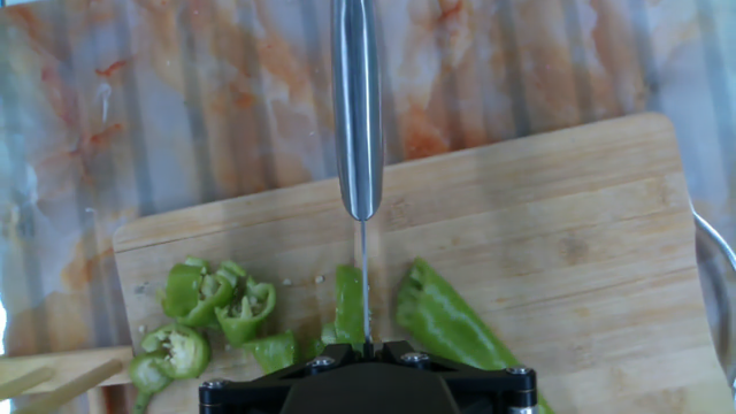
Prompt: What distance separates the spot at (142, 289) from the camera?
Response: 31 centimeters.

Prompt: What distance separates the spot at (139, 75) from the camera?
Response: 33 centimeters.

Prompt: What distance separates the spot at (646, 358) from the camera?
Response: 30 centimeters.

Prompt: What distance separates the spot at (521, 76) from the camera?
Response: 32 centimeters.

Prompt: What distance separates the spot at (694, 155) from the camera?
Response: 32 centimeters.

